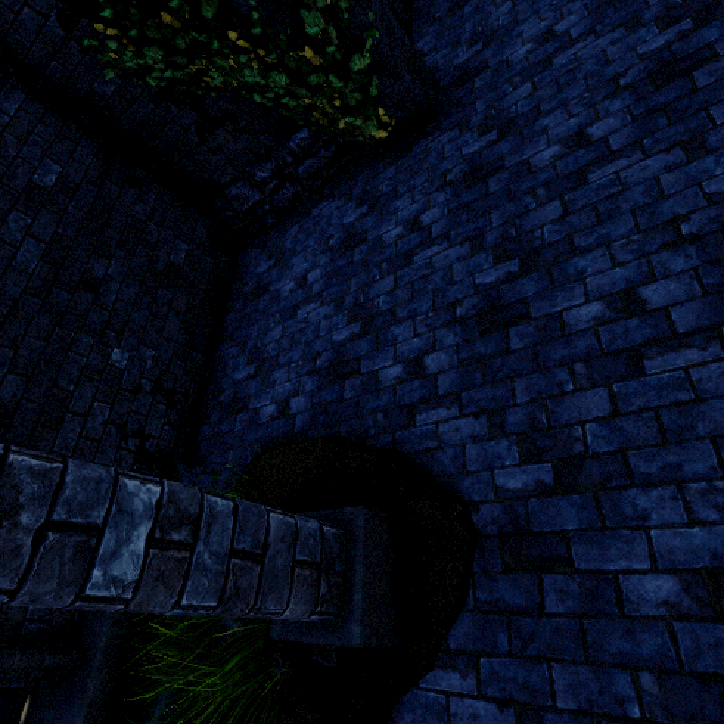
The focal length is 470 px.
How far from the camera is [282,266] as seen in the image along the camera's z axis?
565cm

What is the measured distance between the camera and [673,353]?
2.53 metres

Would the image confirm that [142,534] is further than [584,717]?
No

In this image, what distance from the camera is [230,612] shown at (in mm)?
2215

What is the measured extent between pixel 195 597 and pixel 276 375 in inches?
114

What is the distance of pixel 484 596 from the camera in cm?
271

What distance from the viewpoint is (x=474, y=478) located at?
9.88 feet

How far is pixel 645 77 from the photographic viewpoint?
10.8 feet

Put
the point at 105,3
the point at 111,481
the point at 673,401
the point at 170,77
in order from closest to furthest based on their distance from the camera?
the point at 111,481 < the point at 673,401 < the point at 105,3 < the point at 170,77

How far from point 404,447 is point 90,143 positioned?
4.95 meters

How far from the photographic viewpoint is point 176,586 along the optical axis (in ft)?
6.57

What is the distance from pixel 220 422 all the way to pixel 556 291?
366cm

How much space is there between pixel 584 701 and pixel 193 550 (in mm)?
1876

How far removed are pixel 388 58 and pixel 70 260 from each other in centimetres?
374

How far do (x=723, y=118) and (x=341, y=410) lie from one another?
3293mm

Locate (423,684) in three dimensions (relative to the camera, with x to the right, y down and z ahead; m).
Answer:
(0.34, 1.76, 2.76)

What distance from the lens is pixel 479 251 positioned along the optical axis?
3.69 m

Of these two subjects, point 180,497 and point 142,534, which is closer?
point 142,534

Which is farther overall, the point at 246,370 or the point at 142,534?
the point at 246,370

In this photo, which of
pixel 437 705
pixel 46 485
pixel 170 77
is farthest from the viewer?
pixel 170 77

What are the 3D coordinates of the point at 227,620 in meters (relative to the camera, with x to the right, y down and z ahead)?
(-0.91, 1.72, 3.33)

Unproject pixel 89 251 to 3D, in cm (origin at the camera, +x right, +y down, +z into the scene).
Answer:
(-289, -119, 491)

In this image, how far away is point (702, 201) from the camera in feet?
8.90
